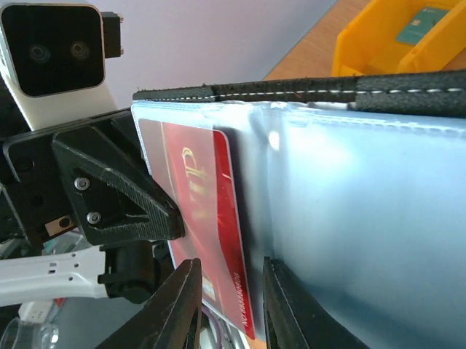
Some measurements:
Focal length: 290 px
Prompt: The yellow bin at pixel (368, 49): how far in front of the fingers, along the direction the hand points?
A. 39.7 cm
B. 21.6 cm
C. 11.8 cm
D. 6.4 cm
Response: A.

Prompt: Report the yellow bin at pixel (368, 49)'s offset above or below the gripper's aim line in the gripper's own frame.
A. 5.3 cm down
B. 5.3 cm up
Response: B.

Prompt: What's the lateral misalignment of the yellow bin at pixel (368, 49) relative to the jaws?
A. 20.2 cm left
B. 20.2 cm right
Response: B.

